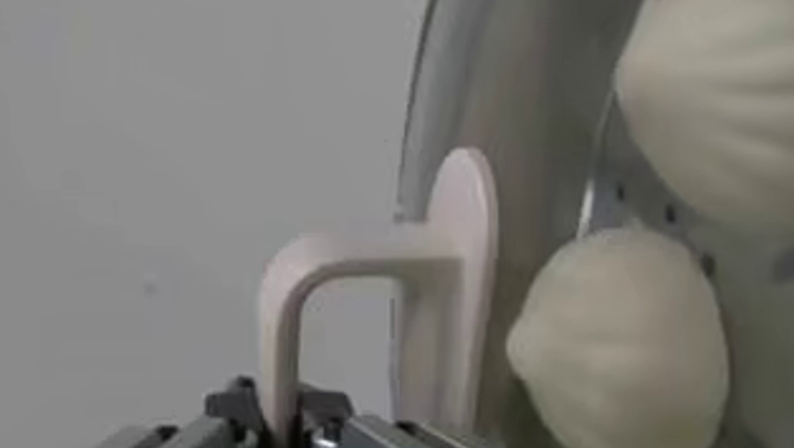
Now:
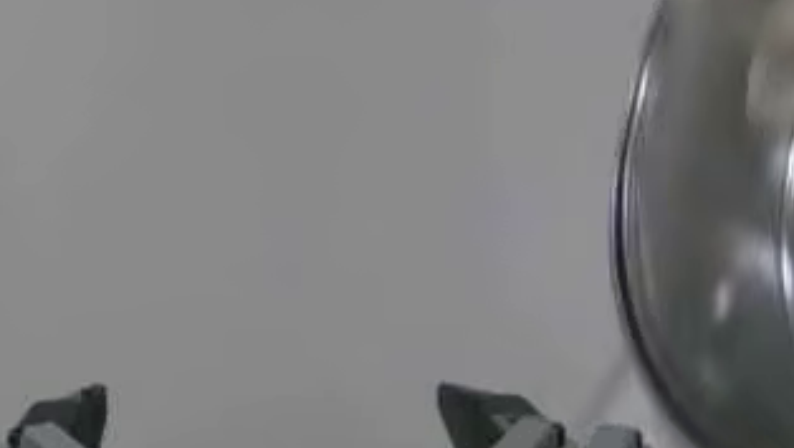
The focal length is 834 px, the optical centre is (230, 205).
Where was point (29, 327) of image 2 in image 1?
out of view
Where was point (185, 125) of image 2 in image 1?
out of view
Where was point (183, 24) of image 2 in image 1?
out of view
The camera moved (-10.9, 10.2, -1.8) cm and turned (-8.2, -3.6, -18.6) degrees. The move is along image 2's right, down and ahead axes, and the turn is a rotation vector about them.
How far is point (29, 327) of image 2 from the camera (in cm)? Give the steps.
Match in image 1: out of view, so can't triangulate
Depth by eye ≈ 68.5 cm
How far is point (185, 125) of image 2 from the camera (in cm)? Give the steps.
Match in image 1: out of view, so can't triangulate
Depth by eye ≈ 62.3 cm
